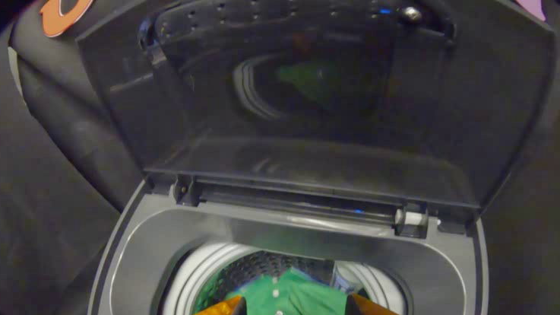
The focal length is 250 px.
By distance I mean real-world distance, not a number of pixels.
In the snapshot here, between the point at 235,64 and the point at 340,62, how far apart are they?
0.07m

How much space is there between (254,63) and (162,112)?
0.10 meters

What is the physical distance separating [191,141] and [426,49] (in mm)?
203

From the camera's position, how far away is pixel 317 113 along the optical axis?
0.554 feet

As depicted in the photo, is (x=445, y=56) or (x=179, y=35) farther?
(x=179, y=35)

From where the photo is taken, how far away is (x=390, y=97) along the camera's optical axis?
0.14 m

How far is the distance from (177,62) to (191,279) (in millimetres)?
251

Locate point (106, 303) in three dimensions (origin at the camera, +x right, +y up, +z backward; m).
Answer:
(-0.182, -0.149, -0.153)

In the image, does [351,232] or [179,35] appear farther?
[351,232]

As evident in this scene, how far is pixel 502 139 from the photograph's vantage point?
0.13 m

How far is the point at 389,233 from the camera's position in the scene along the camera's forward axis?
18.0 cm

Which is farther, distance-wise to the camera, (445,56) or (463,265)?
(463,265)

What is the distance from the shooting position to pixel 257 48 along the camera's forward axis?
0.14 meters

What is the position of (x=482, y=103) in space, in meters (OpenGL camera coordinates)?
(0.134, 0.053, -0.121)

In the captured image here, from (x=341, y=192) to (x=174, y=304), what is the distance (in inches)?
9.18

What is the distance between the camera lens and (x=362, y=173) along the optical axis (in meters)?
0.19

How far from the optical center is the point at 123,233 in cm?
21.7

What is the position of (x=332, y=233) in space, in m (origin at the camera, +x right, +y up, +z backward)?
(0.044, -0.072, -0.192)

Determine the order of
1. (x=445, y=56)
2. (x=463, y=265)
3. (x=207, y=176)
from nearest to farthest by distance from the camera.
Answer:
(x=445, y=56), (x=463, y=265), (x=207, y=176)

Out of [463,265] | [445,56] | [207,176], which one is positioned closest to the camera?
[445,56]

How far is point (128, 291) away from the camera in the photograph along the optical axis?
181mm

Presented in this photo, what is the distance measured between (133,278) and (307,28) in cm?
29.7

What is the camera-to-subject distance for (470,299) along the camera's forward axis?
0.12 m
